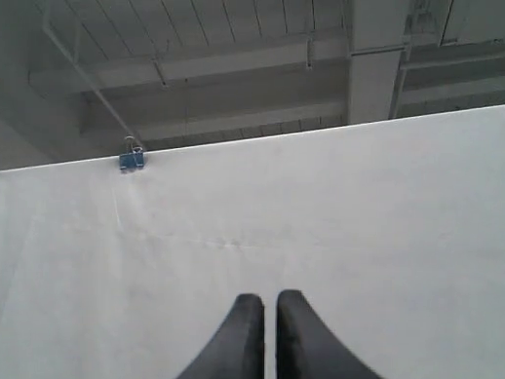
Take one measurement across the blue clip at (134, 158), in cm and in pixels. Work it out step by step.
True span ≈ 4.9 cm
Edges: (119, 160), (143, 157)
Span in the image = √((143 − 119)² + (160 − 157)²) = 24 px
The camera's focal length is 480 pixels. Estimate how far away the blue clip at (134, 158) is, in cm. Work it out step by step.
Depth = focal length × true span / span in the image = 480 × 4.9 / 24 = 98.0 cm
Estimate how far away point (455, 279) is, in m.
0.820
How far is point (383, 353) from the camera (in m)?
0.792
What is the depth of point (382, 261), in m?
0.846
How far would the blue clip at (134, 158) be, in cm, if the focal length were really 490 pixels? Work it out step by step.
Depth = focal length × true span / span in the image = 490 × 4.9 / 24 = 100.0 cm
